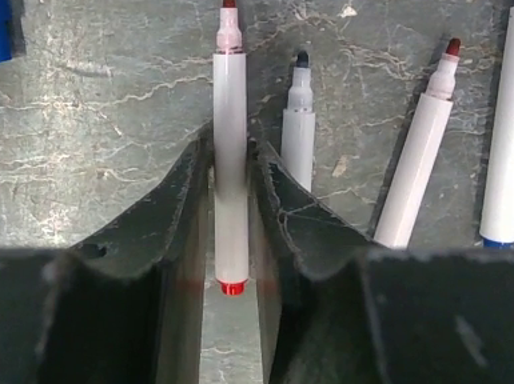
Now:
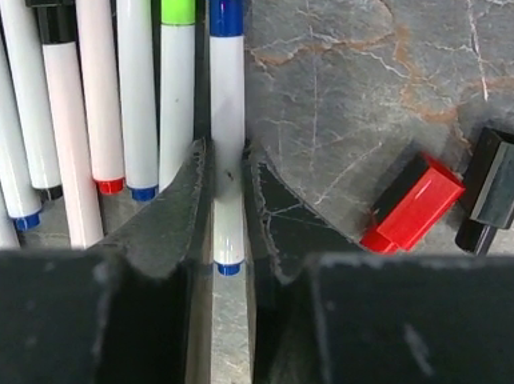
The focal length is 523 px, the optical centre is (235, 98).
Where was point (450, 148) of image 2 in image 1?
out of view
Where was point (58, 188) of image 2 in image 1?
out of view
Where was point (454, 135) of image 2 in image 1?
out of view
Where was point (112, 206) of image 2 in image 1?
out of view
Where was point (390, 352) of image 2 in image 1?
on the gripper
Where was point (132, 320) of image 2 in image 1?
on the gripper
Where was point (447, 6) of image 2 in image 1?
out of view
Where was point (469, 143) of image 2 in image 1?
out of view
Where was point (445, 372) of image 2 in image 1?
on the gripper
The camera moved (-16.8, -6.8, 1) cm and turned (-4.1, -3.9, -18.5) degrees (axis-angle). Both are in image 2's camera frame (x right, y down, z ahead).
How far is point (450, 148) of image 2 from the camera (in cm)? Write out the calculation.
Same point in image 1: out of view, so can't triangulate
Depth by eye ≈ 14.5 cm
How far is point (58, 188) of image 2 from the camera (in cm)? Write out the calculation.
Same point in image 1: out of view, so can't triangulate
Depth by eye ≈ 15.6 cm
